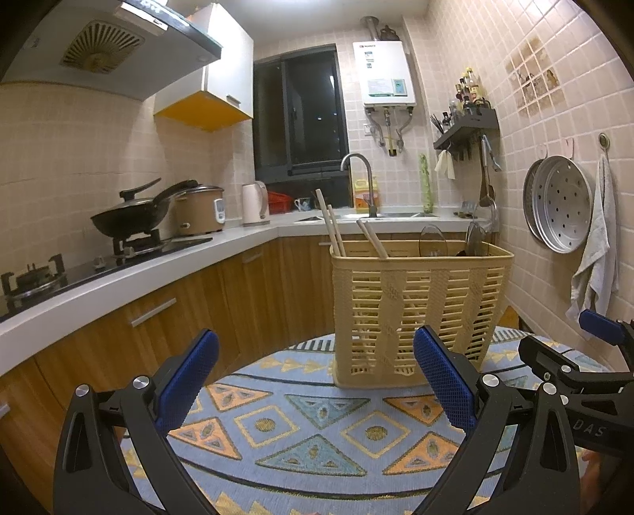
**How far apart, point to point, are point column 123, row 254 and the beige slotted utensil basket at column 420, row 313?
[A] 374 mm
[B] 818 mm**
[B] 818 mm

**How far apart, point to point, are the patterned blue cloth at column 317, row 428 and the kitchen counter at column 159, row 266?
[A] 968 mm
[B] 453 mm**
[B] 453 mm

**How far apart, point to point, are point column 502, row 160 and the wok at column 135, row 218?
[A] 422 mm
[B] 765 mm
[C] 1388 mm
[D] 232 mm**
[C] 1388 mm

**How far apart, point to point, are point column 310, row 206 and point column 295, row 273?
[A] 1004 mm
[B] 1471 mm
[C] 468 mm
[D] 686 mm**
[D] 686 mm

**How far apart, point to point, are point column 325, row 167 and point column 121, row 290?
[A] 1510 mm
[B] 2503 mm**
[A] 1510 mm

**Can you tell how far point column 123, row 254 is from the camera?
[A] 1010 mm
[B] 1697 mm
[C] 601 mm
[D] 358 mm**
[C] 601 mm

